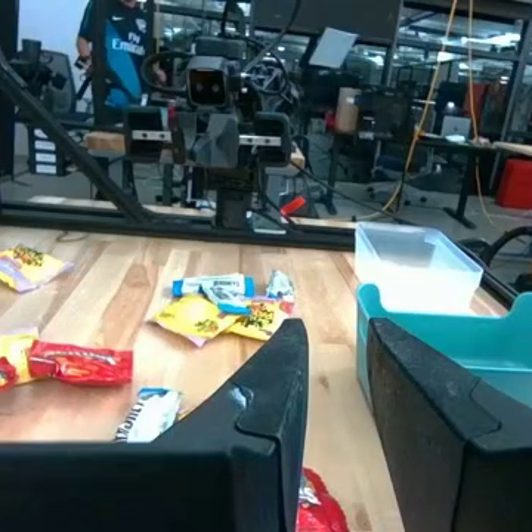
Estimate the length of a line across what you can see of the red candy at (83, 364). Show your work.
Physical size ≈ 8.0 cm
Opposite edges: (28, 359), (132, 370)
Size in pixels = √((132 - 28)² + (370 - 359)²) = 105 px
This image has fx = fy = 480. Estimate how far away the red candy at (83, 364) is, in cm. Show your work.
Depth = focal length × physical size / size in pixels = 480 × 8.0 / 105 = 36.6 cm
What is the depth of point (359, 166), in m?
4.548
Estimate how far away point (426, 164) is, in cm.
476.5
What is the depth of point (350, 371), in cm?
44.5
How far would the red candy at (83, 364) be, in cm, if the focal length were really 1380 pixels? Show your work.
Depth = focal length × physical size / size in pixels = 1380 × 8.0 / 105 = 105.1 cm
